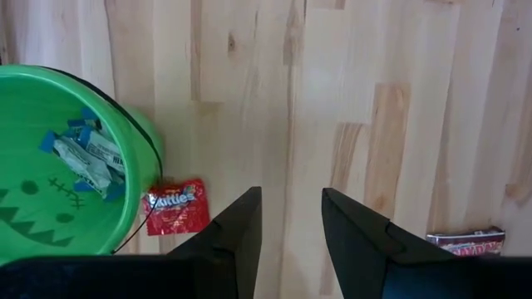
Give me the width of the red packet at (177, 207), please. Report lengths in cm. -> around 8.1 centimetres
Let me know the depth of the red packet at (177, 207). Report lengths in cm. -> around 33.8 centimetres
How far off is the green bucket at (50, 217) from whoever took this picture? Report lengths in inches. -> around 10.5 inches
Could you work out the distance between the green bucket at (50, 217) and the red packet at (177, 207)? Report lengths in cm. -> around 12.6 centimetres
